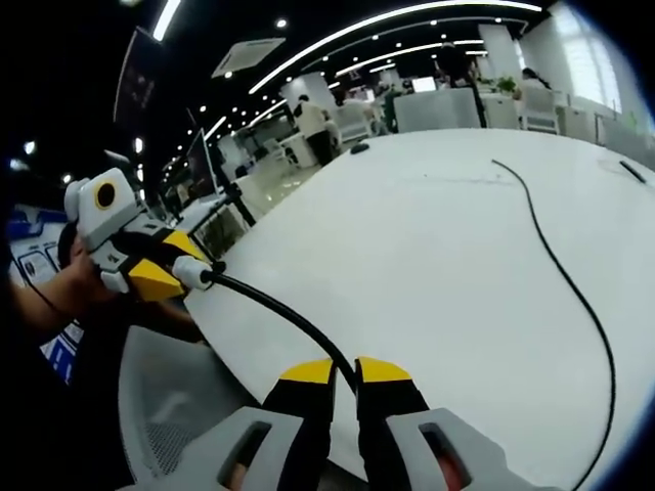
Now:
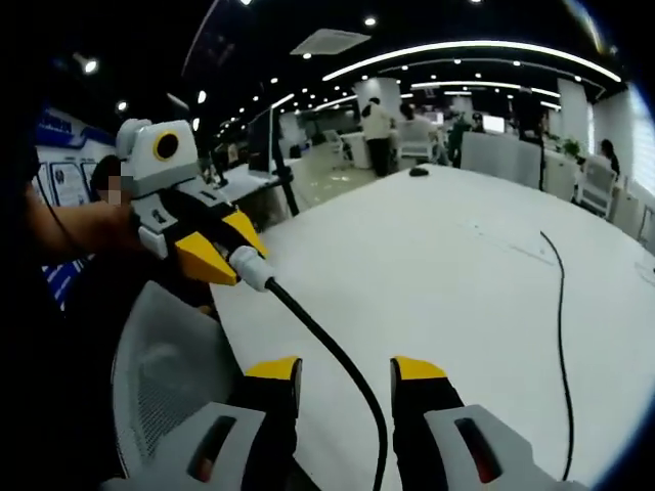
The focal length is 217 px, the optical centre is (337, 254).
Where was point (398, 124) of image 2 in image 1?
[331, 113]
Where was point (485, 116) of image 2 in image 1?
[414, 80]
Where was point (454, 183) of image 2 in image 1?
[397, 146]
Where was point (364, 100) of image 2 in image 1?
[294, 101]
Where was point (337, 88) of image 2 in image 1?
[265, 98]
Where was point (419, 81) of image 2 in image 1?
[342, 67]
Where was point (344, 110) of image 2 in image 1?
[277, 118]
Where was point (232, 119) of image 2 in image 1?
[173, 159]
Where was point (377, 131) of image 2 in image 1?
[313, 126]
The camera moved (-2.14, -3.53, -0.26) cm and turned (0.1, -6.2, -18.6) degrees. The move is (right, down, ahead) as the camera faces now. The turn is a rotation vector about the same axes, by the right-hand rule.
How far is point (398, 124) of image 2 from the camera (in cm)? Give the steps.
Match in image 1: (331, 113)
Lens distortion: too large to triangulate
Depth ≈ 258.9 cm
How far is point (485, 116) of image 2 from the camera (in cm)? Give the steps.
Match in image 1: (414, 80)
Lens distortion: too large to triangulate
Depth ≈ 233.1 cm
